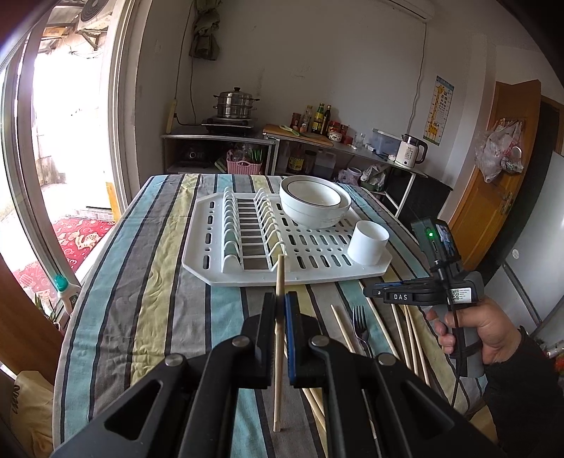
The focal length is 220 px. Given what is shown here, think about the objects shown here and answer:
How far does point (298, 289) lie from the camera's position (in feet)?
1.084

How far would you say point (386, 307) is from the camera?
0.323 metres

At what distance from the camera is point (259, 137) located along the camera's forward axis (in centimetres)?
120.4

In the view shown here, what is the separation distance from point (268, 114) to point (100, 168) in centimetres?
126.4

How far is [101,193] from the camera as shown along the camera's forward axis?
122.3cm

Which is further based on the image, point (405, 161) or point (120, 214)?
point (405, 161)

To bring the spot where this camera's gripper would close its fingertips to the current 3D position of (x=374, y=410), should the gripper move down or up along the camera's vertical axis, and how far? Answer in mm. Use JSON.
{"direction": "down", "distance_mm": 22}

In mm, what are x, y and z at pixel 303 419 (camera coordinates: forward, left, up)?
(176, -27, -192)

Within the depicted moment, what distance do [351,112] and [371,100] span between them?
0.694 ft

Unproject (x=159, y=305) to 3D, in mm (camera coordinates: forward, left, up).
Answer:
(261, 166, -88)

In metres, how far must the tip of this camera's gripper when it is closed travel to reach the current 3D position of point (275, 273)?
0.204

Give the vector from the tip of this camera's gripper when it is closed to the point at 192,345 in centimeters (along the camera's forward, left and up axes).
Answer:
(9.7, 10.4, -9.1)

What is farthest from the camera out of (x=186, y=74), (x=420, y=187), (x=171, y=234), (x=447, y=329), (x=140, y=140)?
(x=420, y=187)

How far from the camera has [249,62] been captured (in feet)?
3.968

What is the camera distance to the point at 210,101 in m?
1.383

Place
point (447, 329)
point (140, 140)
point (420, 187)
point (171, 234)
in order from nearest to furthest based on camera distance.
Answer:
1. point (447, 329)
2. point (171, 234)
3. point (140, 140)
4. point (420, 187)

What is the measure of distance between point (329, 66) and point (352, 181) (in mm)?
964

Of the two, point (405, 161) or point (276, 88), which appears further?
point (276, 88)

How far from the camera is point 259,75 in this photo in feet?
4.218

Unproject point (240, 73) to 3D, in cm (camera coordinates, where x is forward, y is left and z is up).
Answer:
(126.7, 28.9, 128.2)

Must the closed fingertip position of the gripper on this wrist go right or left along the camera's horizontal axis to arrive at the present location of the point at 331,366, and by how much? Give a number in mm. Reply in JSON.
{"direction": "right", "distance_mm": 19}

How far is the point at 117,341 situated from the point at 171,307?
0.312 ft

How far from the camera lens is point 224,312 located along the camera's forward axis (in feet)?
0.906

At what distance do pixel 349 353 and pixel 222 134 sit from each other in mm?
1355

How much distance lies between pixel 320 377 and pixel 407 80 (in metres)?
2.111

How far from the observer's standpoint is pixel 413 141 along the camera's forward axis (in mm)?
1162

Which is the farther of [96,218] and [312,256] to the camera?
[96,218]
